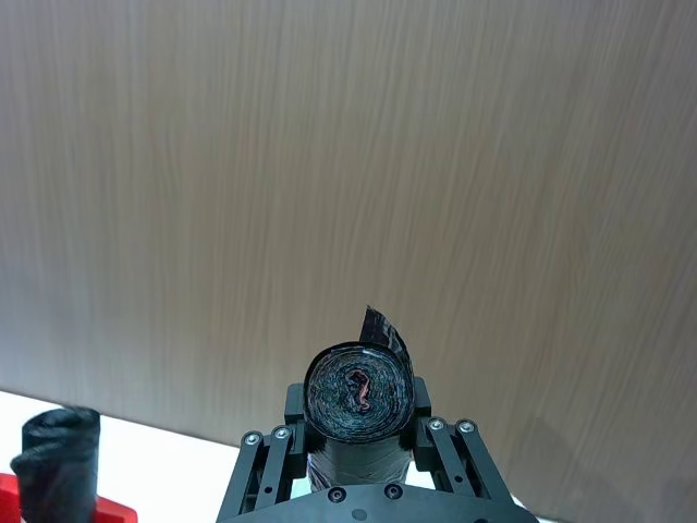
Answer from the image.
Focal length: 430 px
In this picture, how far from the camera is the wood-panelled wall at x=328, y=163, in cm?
39
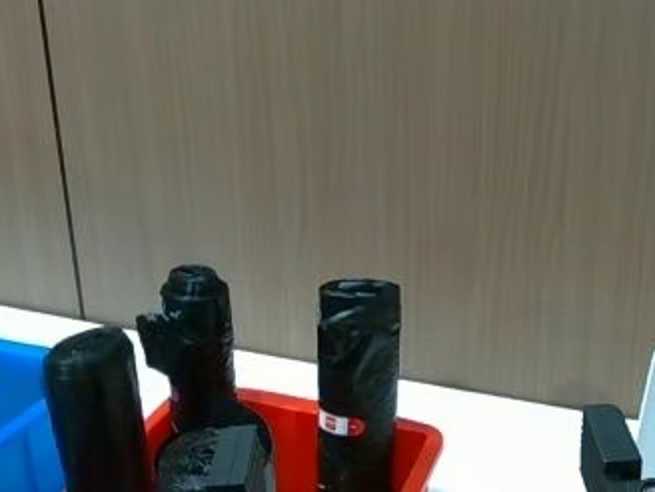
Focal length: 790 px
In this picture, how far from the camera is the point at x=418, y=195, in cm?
60
